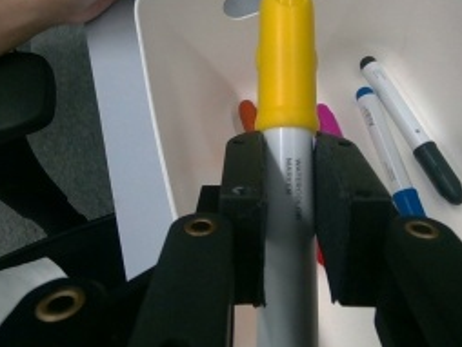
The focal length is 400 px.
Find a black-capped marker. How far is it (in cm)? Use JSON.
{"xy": [446, 182], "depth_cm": 27.0}
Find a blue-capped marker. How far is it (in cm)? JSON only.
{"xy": [406, 198], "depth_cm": 26.6}
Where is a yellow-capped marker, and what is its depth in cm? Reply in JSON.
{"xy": [284, 48], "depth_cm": 11.6}
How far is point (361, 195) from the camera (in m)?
0.074
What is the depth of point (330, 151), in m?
0.092
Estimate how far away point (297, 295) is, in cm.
8.8
